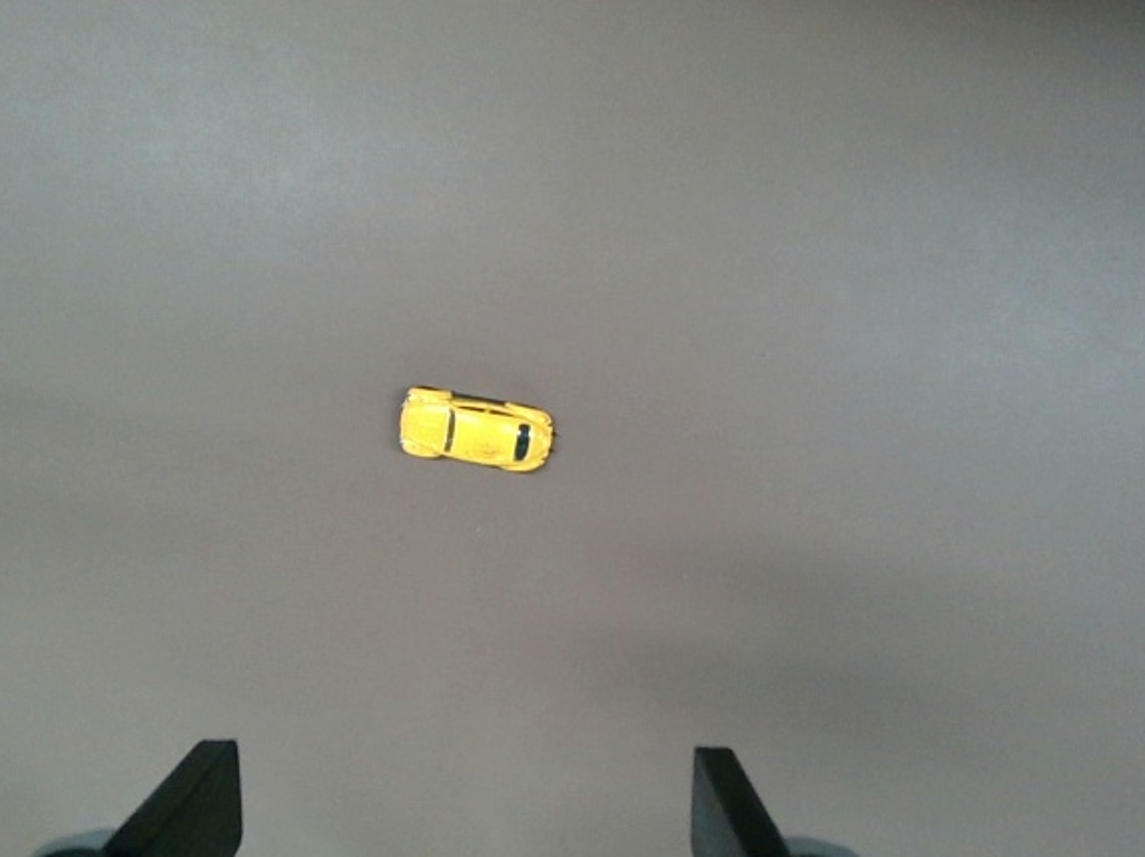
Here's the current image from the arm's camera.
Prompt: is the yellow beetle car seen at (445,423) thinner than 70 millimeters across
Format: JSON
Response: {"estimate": true}

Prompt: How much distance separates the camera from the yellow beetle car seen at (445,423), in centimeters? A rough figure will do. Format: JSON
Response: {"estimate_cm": 53}

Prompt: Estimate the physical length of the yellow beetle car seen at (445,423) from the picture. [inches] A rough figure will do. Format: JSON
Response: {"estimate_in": 4}

